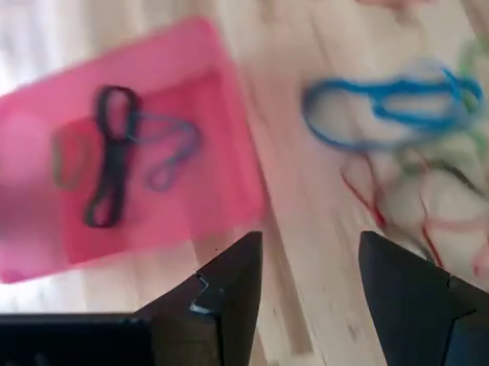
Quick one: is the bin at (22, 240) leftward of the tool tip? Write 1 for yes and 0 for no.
1
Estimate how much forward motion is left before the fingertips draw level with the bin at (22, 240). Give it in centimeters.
~19.6cm.
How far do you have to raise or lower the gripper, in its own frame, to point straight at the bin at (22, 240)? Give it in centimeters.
10.4cm down.
